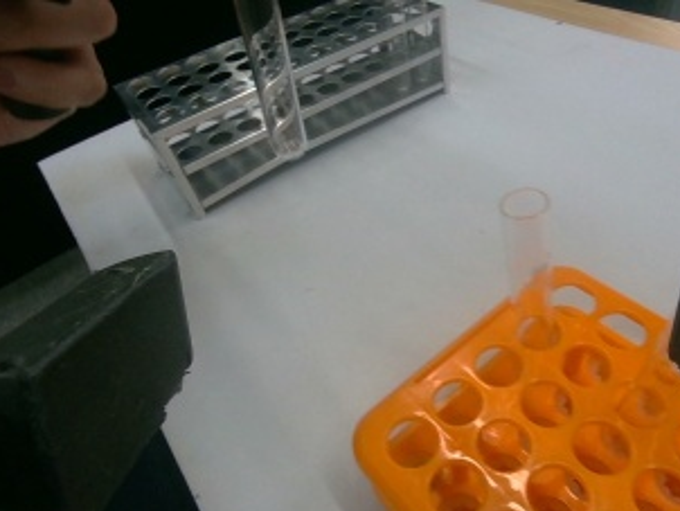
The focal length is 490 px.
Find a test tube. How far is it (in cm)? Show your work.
Position in the image: (525, 203)
Endpoints: (506, 260), (547, 259)
Apparent size = √((547 - 506)² + (260 - 259)²) = 41 px
True size ≈ 1.3 cm
Distance = focal length × true size / apparent size = 490 × 1.3 / 41 = 15.5 cm
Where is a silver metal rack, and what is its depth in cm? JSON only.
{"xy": [365, 43], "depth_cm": 37.0}
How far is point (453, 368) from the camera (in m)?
0.189
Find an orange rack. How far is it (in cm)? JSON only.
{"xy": [548, 435], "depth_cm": 16.6}
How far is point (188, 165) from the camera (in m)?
0.338
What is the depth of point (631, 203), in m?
0.308
